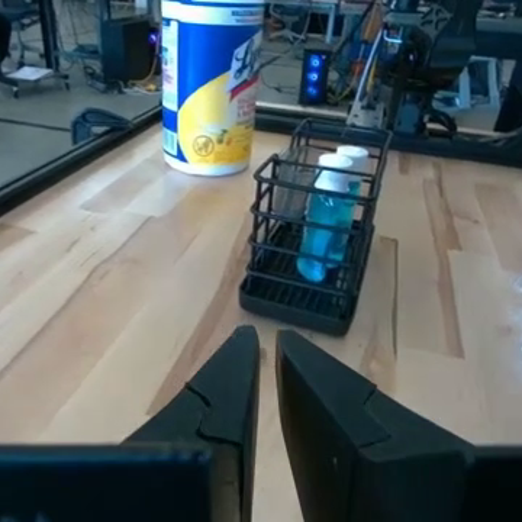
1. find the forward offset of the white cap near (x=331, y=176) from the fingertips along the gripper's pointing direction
0.229 m
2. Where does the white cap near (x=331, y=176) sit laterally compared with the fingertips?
Right 0.062 m
